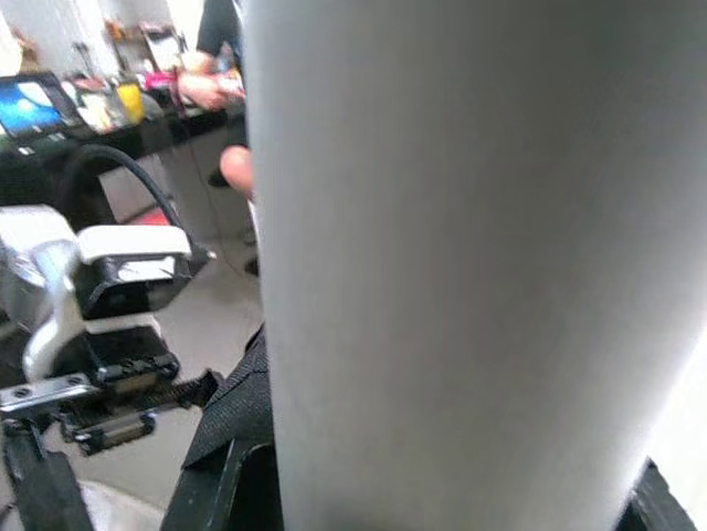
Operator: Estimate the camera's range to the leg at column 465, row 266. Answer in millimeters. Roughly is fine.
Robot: 43 mm
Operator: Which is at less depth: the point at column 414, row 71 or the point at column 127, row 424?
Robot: the point at column 414, row 71
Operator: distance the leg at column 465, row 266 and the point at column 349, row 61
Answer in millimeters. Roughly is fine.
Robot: 22 mm
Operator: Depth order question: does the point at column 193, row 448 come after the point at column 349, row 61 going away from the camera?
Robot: yes
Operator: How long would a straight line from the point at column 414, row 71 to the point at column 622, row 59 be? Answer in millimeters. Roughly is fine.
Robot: 17 mm
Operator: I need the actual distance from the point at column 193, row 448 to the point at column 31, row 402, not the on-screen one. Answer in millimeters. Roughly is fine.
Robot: 183 mm
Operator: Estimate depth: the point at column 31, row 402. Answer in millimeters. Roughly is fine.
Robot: 200 mm
